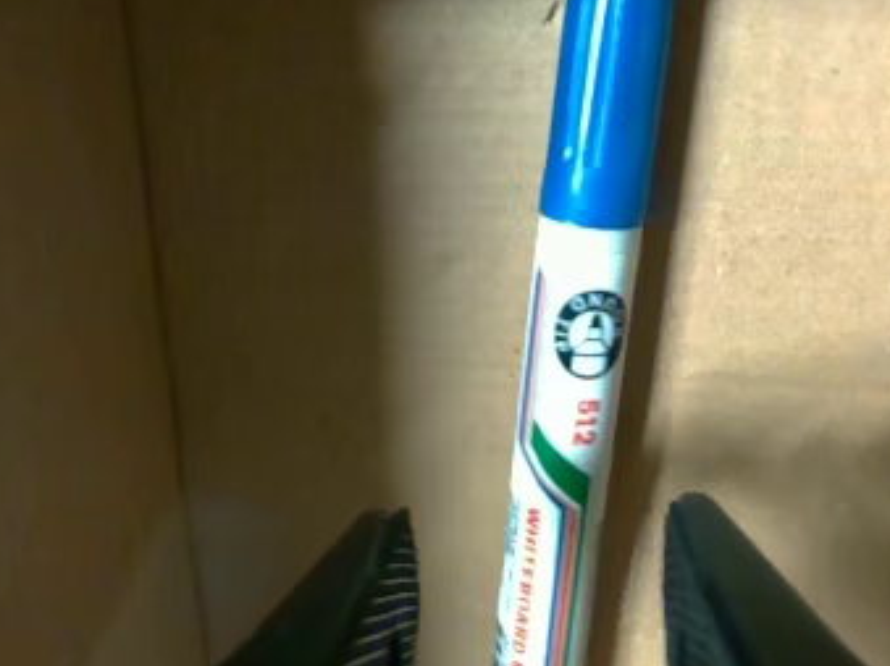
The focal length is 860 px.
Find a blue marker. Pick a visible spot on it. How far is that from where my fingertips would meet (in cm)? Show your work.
Where the fingertips would meet: at (536, 570), depth ≈ 9.5 cm
Blue marker: at (618, 11), depth ≈ 10.7 cm
Forward = object depth − fingertip depth = 10.7 − 9.5 = 1.2 cm
Right of the fingertips ≈ 1.0 cm
Down from the fingertips ≈ -6.6 cm
Distance = √(forward² + right² + down²) = √(1.2² + 1.0² + (-6.6)²) = 6.8 cm
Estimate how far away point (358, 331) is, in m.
0.14
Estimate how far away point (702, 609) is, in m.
0.07
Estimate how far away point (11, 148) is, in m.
0.11
